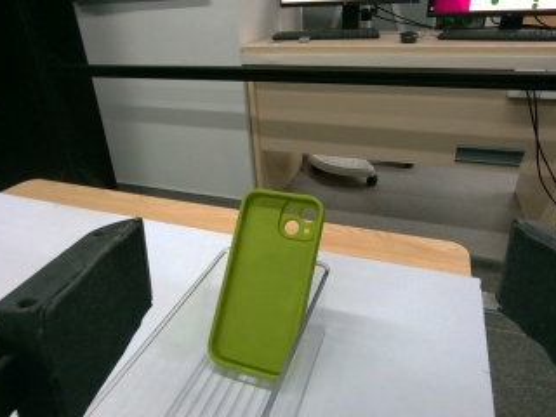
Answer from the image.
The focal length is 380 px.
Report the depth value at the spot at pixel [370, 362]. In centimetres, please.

31.2

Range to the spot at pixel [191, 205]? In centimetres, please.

62.0

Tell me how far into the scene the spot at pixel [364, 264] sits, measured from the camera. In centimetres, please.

42.5

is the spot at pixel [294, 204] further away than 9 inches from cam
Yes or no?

Yes.

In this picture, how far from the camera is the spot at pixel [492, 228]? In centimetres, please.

158.4

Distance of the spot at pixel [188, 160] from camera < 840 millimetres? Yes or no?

No.

